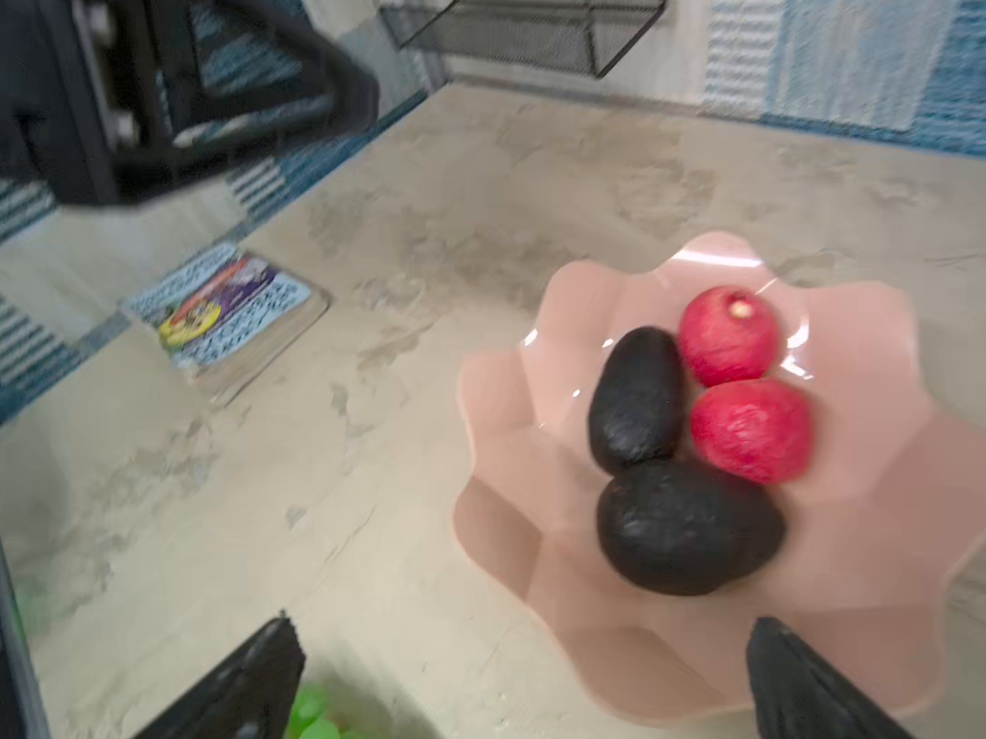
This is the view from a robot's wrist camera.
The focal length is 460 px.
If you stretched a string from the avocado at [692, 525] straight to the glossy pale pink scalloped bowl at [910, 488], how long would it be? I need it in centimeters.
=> Close to 10.7 centimetres.
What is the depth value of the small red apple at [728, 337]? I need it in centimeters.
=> It's about 24.8 centimetres away.
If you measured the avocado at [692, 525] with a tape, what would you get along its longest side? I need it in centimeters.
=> It measures roughly 8.7 centimetres.
